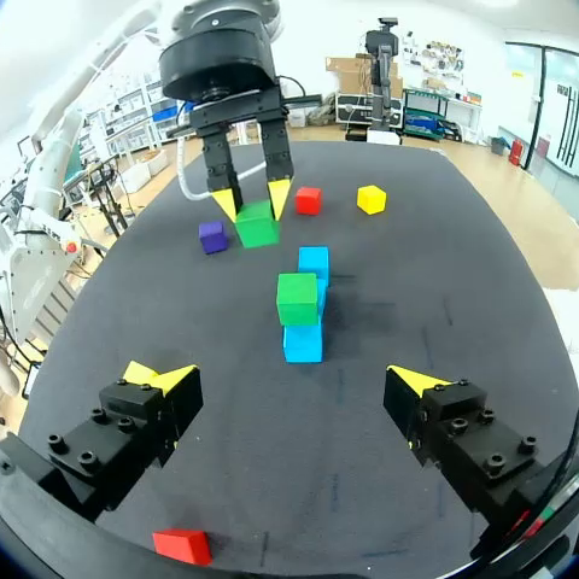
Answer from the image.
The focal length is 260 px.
Suppose the robot picks up the red cube at (309, 196), then the purple cube at (212, 235). Which way does its hand move between the picks, right or left?
=> left
If the purple cube at (212, 235) and the red cube at (309, 196) were packed into a tray keeping their left-to-right order from the photo, which end would the purple cube at (212, 235) go in, right or left?
=> left
Would a student be correct in claiming the camera is closer to the yellow cube at (370, 199) than to the green cube at (298, 288)?
=> no
Using a heat-style depth colormap where near is light and far is dark, would the red cube at (309, 196) or the green cube at (298, 288) be the darker patch? Answer the red cube at (309, 196) or the green cube at (298, 288).
=> the red cube
